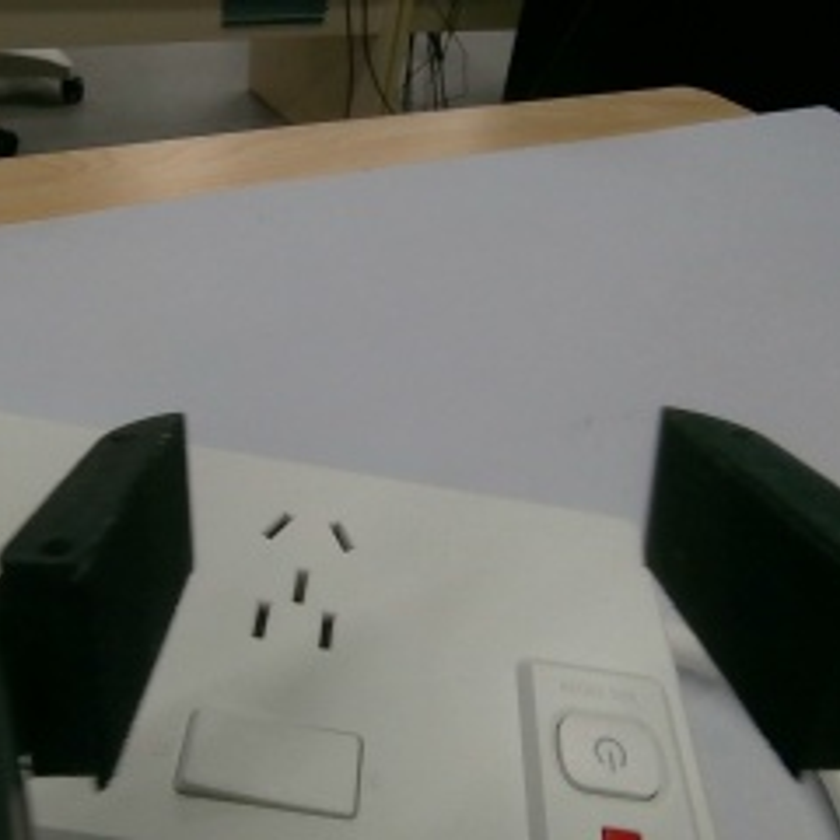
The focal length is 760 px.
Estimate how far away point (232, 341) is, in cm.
24.8
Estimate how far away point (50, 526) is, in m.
0.07
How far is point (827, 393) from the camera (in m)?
0.27
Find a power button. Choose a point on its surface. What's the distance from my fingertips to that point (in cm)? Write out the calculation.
Where the fingertips would meet: at (408, 470), depth ≈ 11.4 cm
Power button: at (607, 743), depth ≈ 13.4 cm
Ahead = object depth - fingertip depth = 13.4 - 11.4 = 2.0 cm
Right of the fingertips ≈ 3.7 cm
Down from the fingertips ≈ 5.0 cm
Total distance = sqrt(ahead^2 + right^2 + down^2) = sqrt(2.0^2 + 3.7^2 + 5.0^2) = 6.5 cm
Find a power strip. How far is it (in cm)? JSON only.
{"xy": [418, 684], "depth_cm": 13.9}
